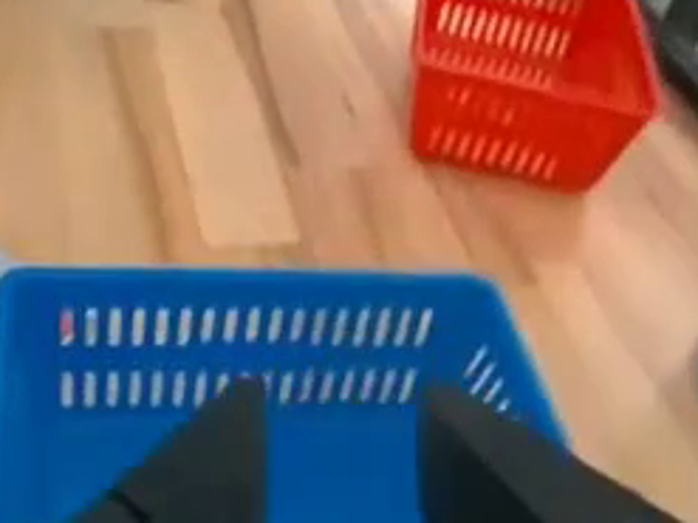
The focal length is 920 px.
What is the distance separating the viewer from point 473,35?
54.0cm

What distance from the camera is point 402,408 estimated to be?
0.319 m

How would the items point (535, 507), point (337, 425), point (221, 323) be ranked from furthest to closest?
point (337, 425) → point (221, 323) → point (535, 507)

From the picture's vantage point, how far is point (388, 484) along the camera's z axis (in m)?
0.298

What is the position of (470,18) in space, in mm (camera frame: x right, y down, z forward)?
(69, -140, 536)

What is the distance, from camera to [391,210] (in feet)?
1.345

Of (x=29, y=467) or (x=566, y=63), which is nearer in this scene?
(x=29, y=467)

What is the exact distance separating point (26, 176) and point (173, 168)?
0.063 meters

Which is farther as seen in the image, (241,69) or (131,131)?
(241,69)

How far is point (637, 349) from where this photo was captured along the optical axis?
0.377 m

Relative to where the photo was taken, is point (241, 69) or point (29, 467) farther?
point (241, 69)

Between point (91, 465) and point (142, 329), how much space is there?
4.5 cm

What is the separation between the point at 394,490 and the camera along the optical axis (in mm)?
296

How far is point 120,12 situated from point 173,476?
0.458 meters

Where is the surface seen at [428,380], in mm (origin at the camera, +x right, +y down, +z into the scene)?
(26, 40, 314)

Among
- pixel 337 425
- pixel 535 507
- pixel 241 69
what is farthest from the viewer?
pixel 241 69

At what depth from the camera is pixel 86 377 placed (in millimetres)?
279

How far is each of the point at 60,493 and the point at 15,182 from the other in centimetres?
15.4

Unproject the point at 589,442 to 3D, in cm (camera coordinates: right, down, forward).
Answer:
(8.4, 6.4, 33.3)

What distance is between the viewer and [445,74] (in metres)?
0.408

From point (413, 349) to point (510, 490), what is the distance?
22.9 centimetres

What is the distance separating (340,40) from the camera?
51.7 cm

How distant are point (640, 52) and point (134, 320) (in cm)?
29.5
